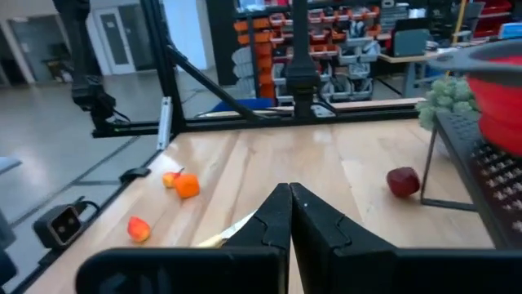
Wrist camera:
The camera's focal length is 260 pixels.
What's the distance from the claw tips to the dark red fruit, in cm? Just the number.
34.1
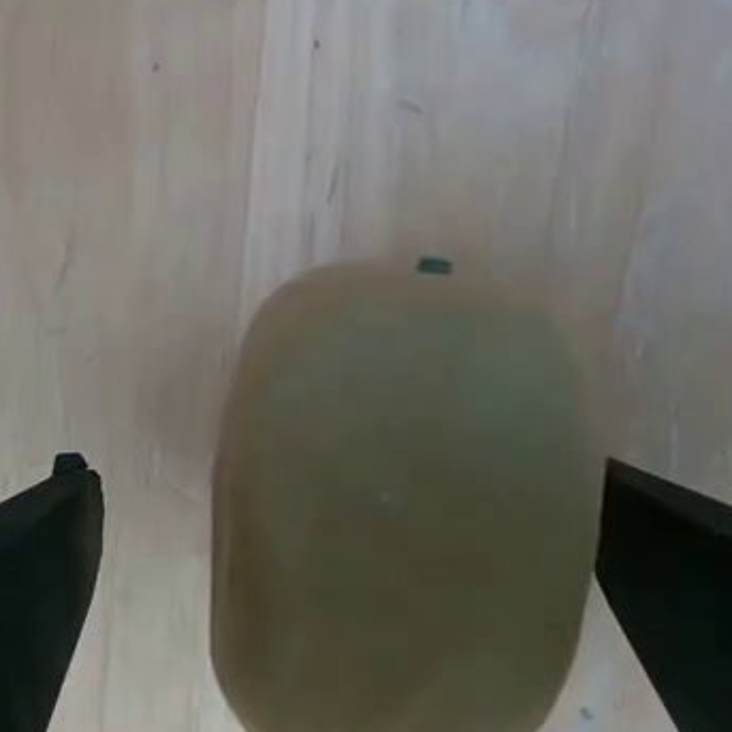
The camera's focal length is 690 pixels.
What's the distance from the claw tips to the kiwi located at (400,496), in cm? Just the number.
3.7
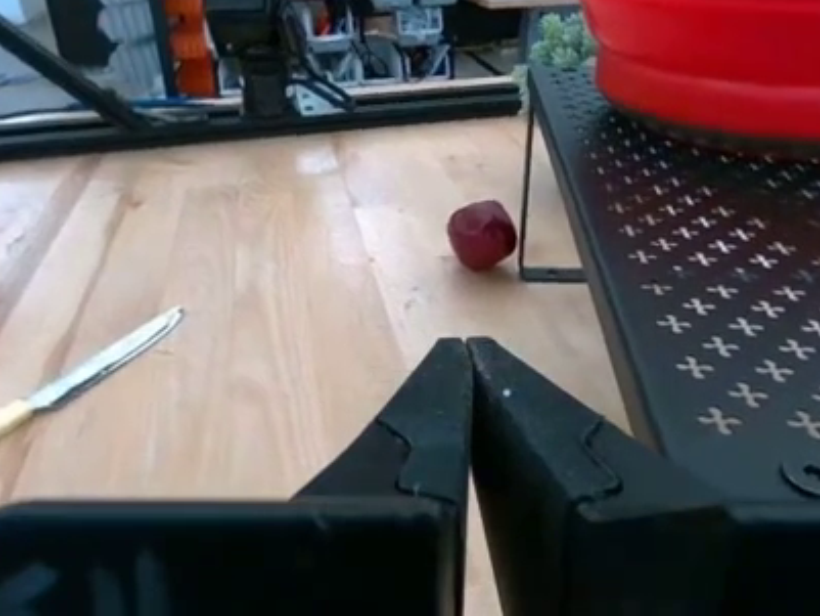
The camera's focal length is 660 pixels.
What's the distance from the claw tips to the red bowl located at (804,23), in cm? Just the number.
16.7
